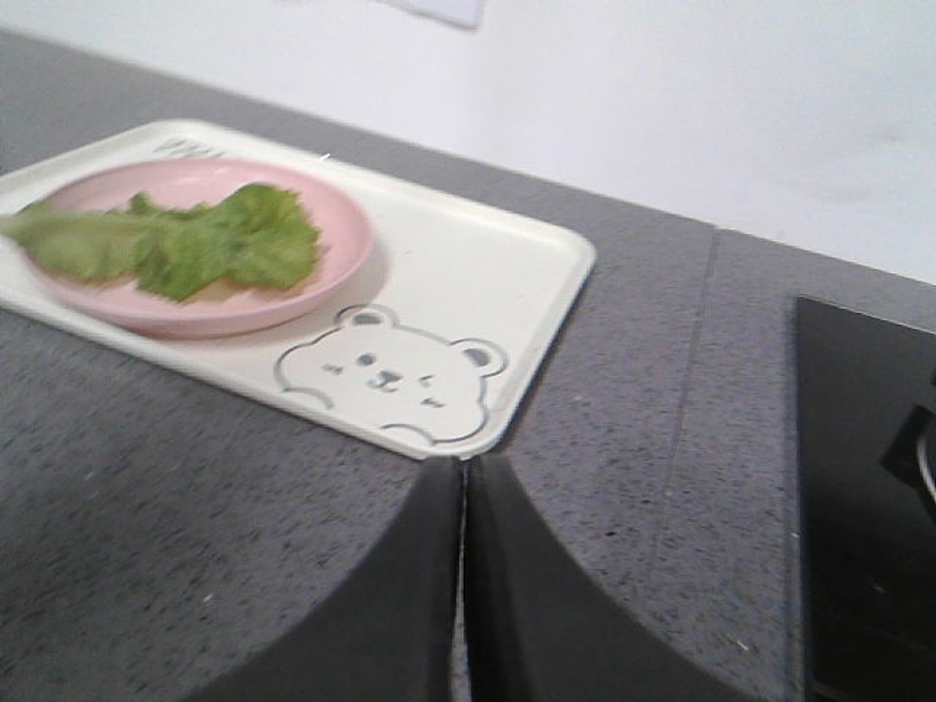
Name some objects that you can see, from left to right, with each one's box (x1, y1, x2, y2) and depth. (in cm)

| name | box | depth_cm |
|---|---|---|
| white tray | [0, 121, 595, 458] | 42.2 |
| green lettuce | [0, 183, 319, 301] | 45.6 |
| pink plate | [34, 159, 373, 338] | 48.3 |

